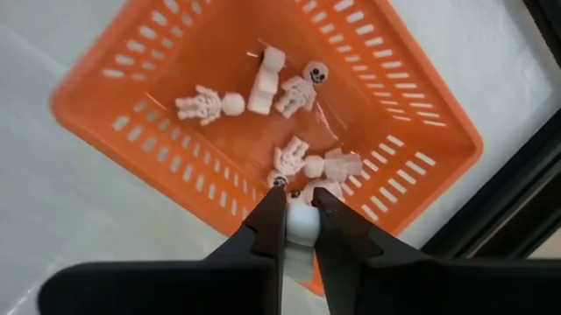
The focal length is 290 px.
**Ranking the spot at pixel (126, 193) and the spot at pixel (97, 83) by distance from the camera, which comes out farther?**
The spot at pixel (126, 193) sits farther back.

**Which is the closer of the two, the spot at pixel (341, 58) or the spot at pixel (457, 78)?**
The spot at pixel (341, 58), by the look of it.

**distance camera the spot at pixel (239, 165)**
It's 0.174 metres away.

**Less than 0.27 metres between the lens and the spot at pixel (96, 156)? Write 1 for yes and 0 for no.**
1

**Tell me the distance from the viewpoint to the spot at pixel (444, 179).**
Roughly 0.144 metres.

